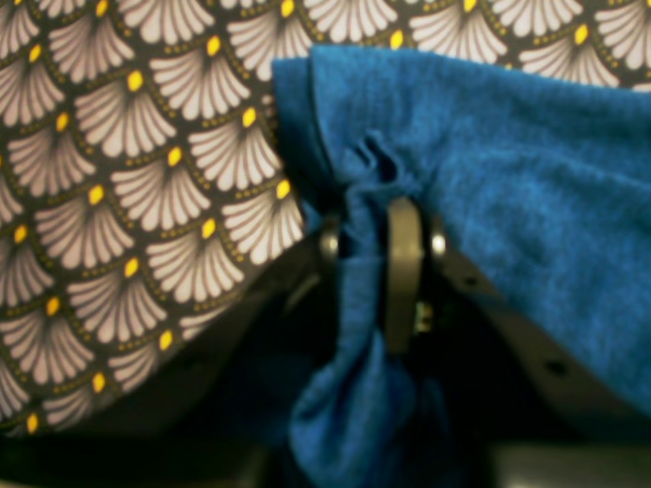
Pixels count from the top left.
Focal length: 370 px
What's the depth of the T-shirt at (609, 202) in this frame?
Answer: 99 millimeters
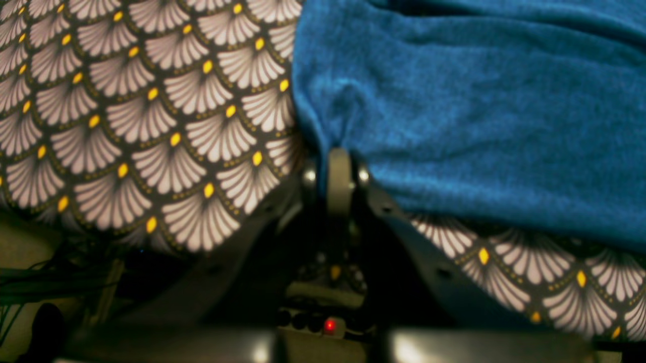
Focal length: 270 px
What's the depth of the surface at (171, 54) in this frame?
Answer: 137 millimeters
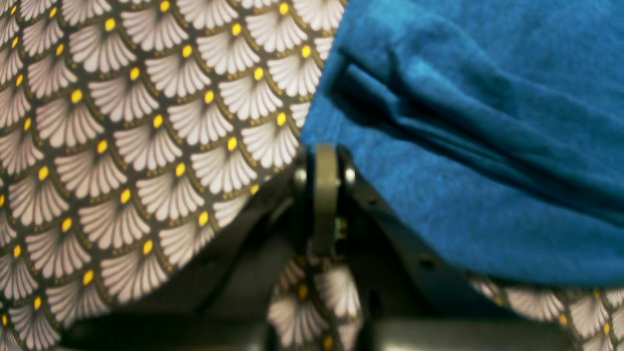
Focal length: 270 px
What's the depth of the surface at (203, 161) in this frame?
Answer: 131 millimeters
